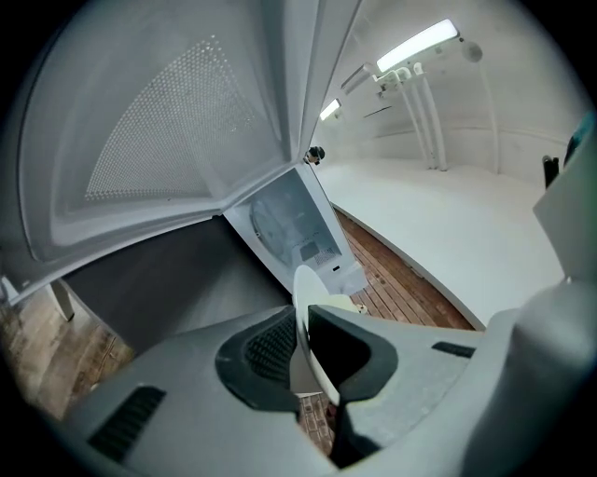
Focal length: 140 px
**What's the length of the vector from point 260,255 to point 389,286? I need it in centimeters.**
94.3 cm

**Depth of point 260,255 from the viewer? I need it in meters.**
0.381 m

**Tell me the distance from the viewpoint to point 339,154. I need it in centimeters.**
427.4 cm

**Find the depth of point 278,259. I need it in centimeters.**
43.2 cm

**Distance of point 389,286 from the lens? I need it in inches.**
34.4 in

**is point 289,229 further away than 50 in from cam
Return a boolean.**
false

